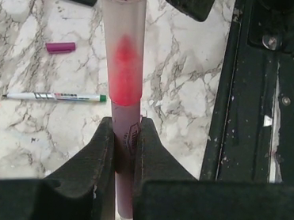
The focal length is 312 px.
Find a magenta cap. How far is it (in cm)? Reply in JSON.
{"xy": [60, 48], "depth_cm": 44.3}
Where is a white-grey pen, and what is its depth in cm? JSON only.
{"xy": [54, 96], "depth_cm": 40.9}
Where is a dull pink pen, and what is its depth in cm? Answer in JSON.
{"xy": [124, 118], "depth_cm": 11.6}
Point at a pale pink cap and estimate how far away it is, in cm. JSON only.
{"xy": [123, 27], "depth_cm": 9.5}
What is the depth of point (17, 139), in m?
0.386
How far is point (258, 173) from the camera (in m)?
0.386
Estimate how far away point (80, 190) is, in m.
0.067
